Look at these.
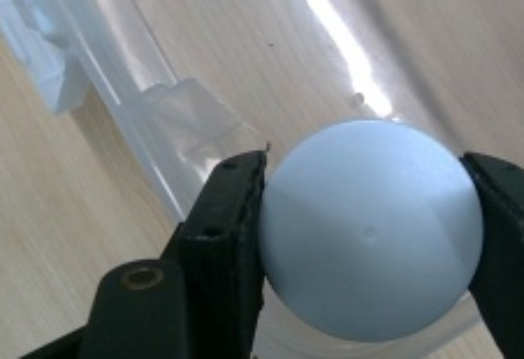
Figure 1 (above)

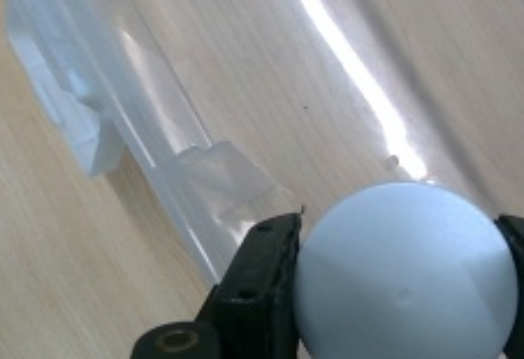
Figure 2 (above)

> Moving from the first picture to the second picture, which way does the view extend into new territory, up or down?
Up.
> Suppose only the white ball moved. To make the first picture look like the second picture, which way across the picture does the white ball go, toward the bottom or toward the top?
Toward the bottom.
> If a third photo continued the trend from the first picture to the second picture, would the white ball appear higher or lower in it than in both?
Lower.
